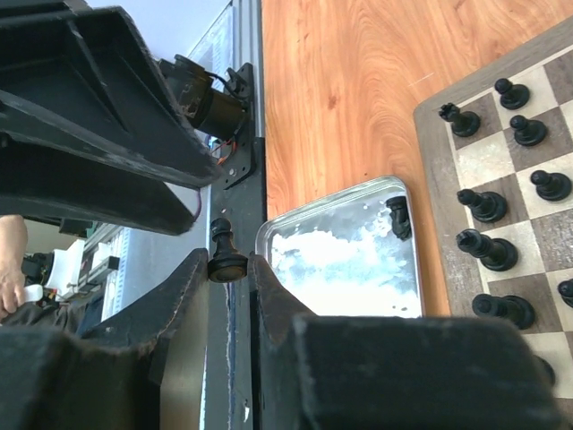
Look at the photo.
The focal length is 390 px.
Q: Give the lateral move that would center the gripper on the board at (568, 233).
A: 7.0 inches to the right
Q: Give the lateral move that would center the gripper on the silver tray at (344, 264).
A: 3.7 inches to the right
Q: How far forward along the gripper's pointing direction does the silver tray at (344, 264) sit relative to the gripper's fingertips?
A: 4.1 inches
